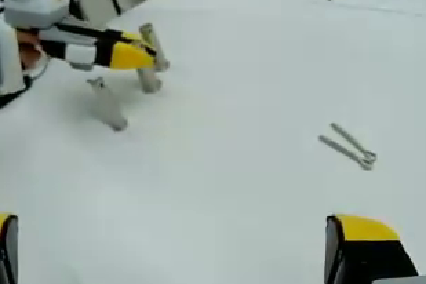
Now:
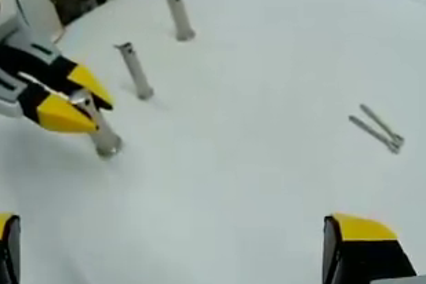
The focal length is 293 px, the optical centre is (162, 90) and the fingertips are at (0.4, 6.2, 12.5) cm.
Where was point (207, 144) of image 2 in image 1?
[182, 171]
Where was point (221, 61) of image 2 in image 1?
[196, 89]
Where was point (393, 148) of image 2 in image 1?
[365, 164]
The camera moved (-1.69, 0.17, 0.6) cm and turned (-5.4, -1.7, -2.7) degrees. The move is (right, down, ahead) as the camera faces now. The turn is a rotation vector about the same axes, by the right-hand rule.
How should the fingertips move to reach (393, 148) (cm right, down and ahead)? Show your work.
Match in image 1: (365, 164)
Lens distortion: too large to triangulate
Depth by eye ~ 16.7 cm
Right of the camera ~ 17.4 cm
Down from the camera ~ 4.3 cm
Offset = (right, down, depth) - fingertips = (17.4, 4.3, 16.7) - (0.4, 6.2, 12.5) = (17.0, -1.9, 4.2) cm
Would the fingertips close on that exact spot? no
